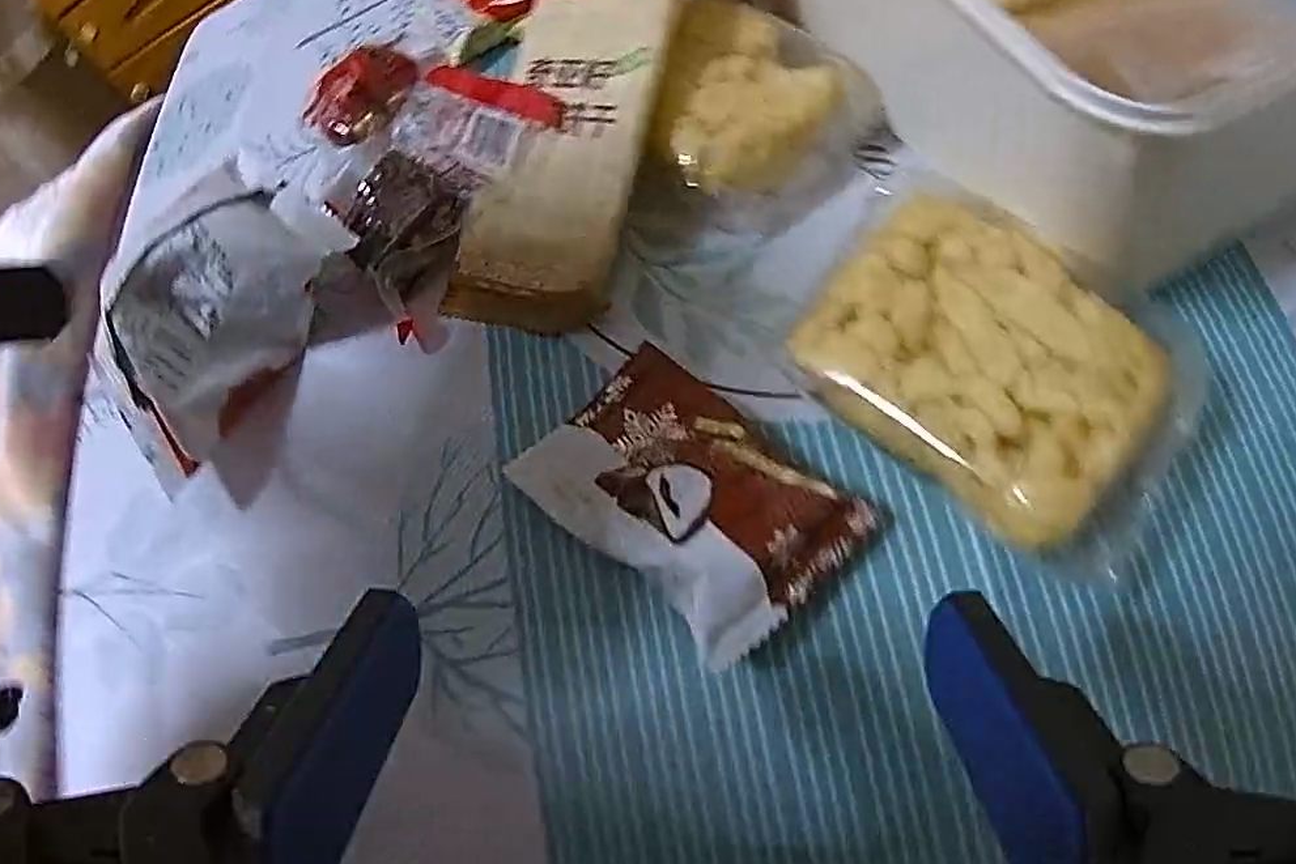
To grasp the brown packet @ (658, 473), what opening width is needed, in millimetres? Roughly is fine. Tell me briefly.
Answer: The width across the brown packet @ (658, 473) works out to 45 millimetres.
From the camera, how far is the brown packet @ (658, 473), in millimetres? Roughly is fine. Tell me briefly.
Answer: The z-distance from the camera to the brown packet @ (658, 473) is 196 millimetres.
